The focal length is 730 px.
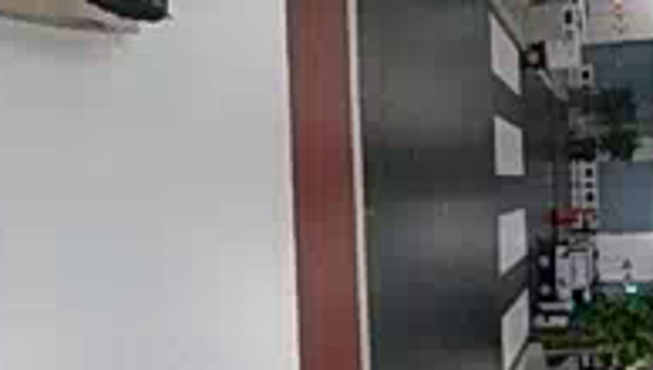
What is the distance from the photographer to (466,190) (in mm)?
5167

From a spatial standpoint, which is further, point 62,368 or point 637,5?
point 637,5

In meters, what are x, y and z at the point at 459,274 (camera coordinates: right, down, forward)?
(0.910, 0.606, 4.882)

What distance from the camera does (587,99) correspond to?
9648 millimetres

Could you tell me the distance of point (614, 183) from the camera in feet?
31.515

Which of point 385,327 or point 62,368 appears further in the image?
point 385,327

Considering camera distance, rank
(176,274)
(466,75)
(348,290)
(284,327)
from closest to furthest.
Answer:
(176,274), (284,327), (348,290), (466,75)

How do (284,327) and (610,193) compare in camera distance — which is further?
(610,193)

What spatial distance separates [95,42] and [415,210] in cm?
359.9

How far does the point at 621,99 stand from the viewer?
9.525 metres

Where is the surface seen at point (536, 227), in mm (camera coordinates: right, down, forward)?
(2727, 544, 9153)

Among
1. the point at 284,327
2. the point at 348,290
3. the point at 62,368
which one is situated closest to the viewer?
the point at 62,368

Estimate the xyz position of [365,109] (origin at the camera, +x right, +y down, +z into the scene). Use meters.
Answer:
(0.186, -0.337, 3.295)

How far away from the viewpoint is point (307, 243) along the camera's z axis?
2.625 m

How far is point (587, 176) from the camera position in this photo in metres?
9.726

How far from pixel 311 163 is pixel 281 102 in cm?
209.7

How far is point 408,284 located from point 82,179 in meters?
3.432

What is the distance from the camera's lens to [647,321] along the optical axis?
8.290 metres

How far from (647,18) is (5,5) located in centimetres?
982.8

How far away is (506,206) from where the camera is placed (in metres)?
6.883

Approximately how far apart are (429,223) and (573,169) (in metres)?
6.368

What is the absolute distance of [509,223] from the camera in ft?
22.902

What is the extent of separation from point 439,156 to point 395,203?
995 millimetres
